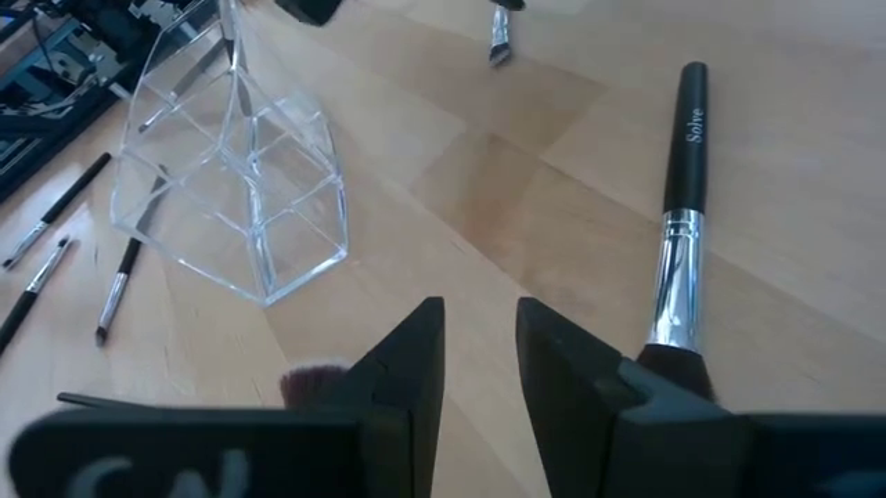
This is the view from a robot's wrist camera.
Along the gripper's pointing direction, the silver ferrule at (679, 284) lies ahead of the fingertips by 3 cm.
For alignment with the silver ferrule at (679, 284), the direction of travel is right.
